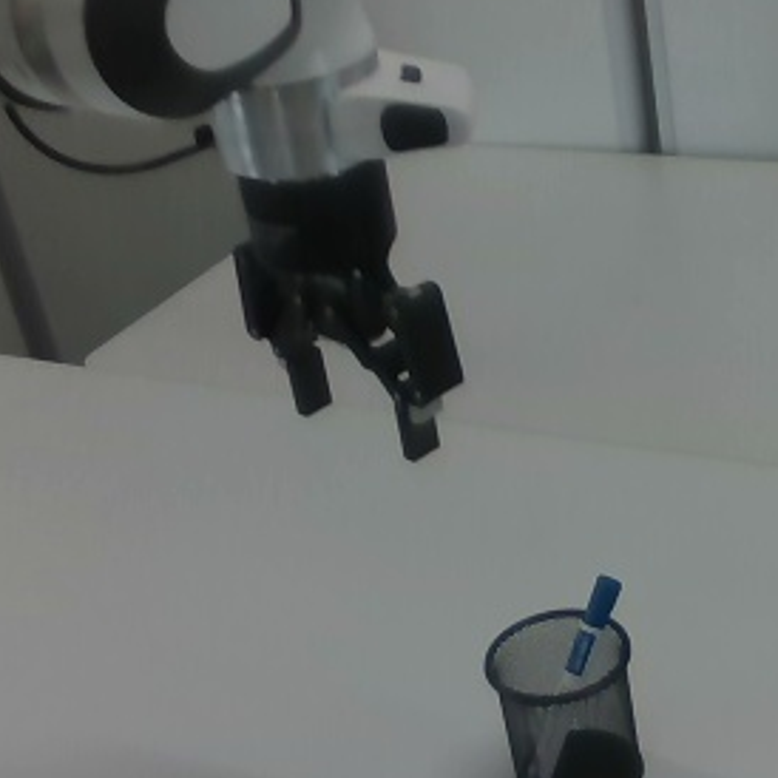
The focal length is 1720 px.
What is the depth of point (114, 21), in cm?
71.1
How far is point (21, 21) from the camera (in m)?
0.731
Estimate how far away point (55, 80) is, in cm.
74.6
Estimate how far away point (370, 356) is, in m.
0.900
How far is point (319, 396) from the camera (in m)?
0.993
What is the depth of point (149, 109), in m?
0.744
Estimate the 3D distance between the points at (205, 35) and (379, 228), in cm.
16.6
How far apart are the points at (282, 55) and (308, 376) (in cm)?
22.4
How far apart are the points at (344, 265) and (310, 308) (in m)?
0.059
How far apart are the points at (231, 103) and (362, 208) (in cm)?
8.3
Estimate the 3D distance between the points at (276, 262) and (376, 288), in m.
0.052
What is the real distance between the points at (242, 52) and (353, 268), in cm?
15.0
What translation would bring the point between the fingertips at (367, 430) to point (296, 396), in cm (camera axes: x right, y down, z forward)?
-4.2, -2.0, 1.3
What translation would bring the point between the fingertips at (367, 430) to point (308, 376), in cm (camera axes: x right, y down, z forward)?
-3.6, -3.1, 1.2
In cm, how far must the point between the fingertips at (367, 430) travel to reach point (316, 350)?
5.6
